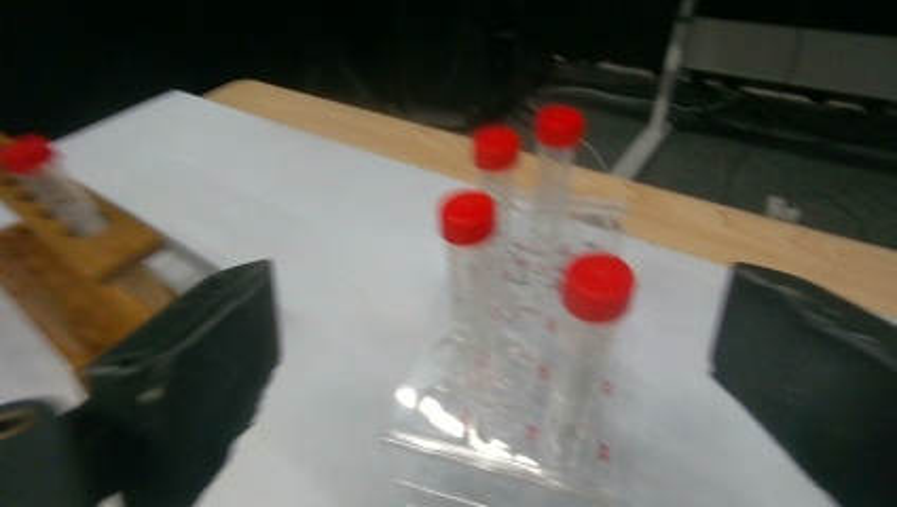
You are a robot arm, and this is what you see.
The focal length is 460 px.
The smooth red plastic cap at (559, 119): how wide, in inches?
Best guess: 0.8 in.
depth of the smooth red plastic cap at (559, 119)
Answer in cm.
It's 20.6 cm away.
